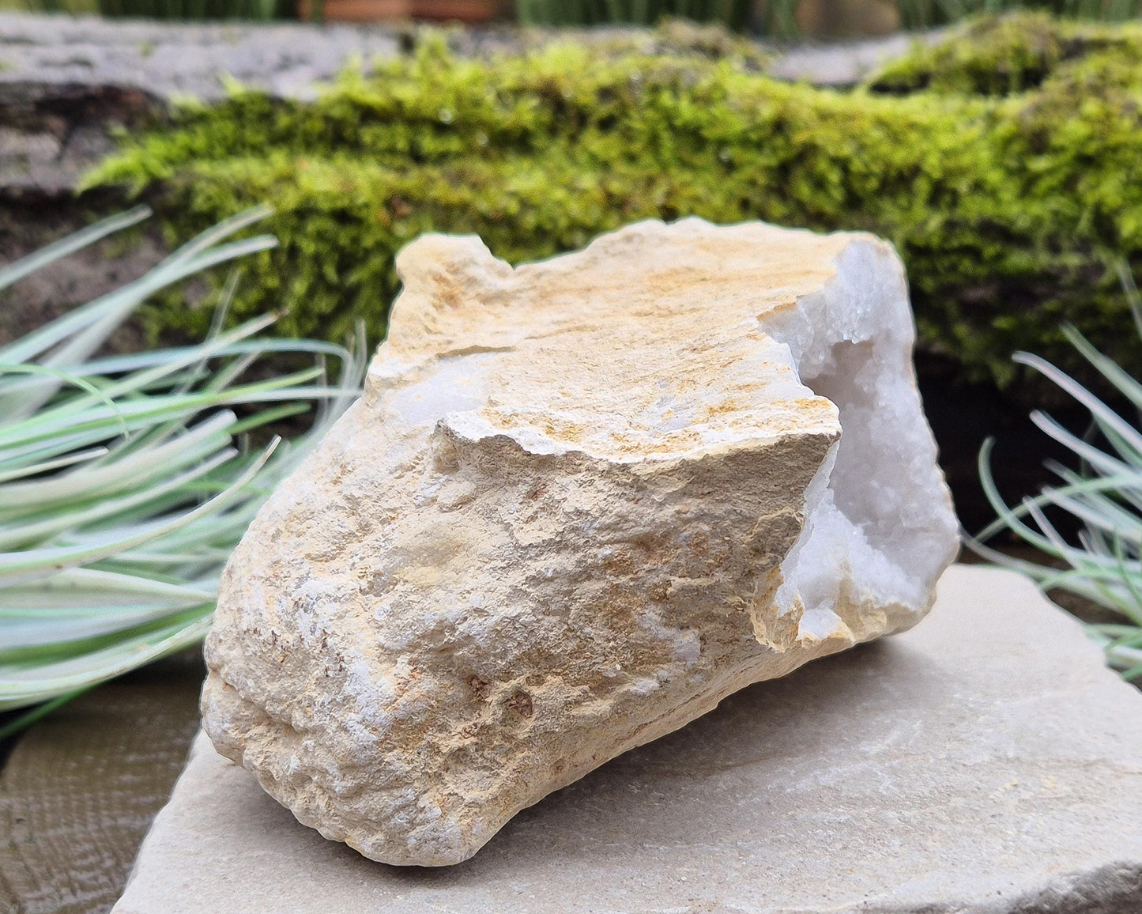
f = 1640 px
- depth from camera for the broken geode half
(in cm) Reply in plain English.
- The depth of the broken geode half is 24.0 cm.
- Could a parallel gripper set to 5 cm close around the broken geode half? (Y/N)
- N
